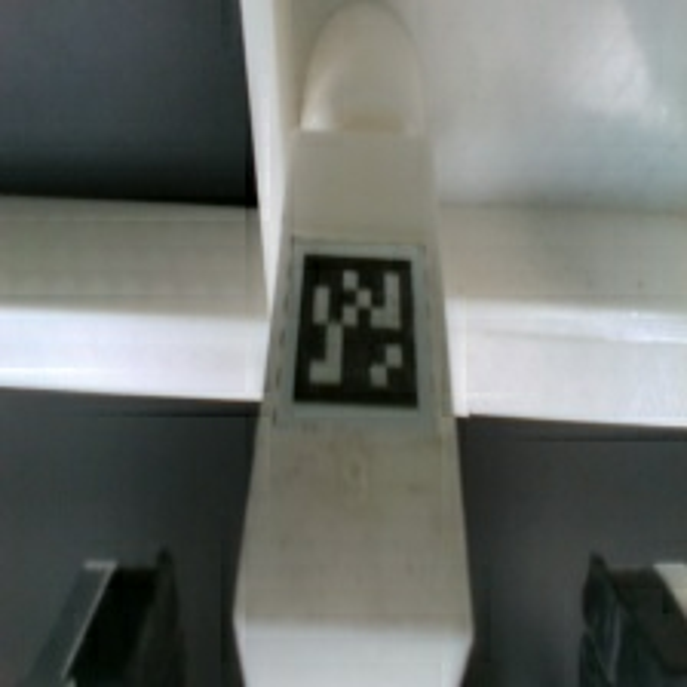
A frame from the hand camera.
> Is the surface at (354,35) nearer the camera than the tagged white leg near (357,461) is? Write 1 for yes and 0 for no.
0
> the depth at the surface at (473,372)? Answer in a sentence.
By my estimate, the surface at (473,372) is 0.146m from the camera.
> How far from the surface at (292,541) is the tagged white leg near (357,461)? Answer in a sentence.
The real-world distance between the tagged white leg near (357,461) and the surface at (292,541) is approximately 0.011m.
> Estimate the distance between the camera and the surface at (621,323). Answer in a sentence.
The range from the camera to the surface at (621,323) is 0.137m.
